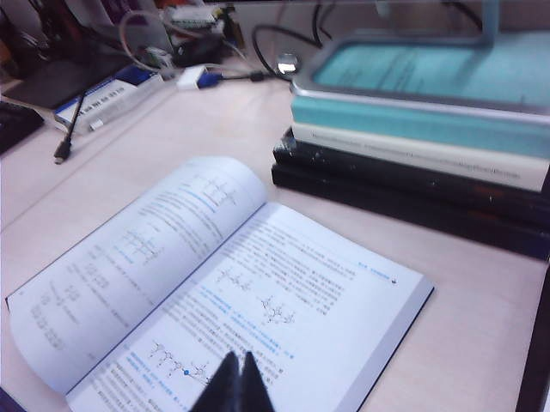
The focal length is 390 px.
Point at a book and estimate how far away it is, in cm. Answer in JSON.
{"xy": [516, 171], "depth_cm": 33.4}
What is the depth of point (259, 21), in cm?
65.4
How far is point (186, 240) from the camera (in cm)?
38.0
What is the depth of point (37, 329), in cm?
32.9
